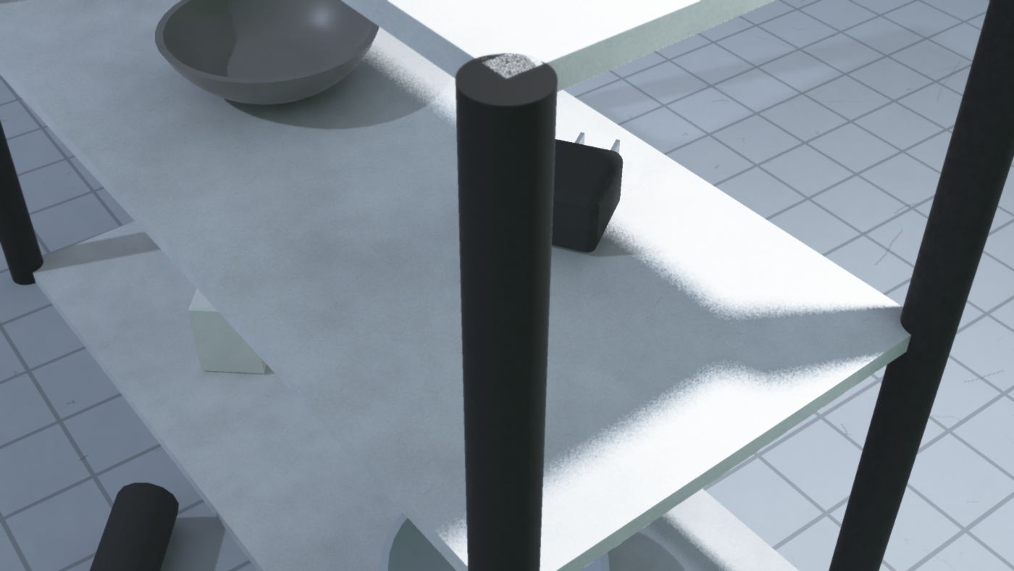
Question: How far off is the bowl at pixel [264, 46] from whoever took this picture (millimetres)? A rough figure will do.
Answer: 490

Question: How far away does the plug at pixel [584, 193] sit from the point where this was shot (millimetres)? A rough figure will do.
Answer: 384

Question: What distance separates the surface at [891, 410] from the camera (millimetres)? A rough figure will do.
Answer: 387

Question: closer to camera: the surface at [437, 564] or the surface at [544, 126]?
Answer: surface at [544, 126]

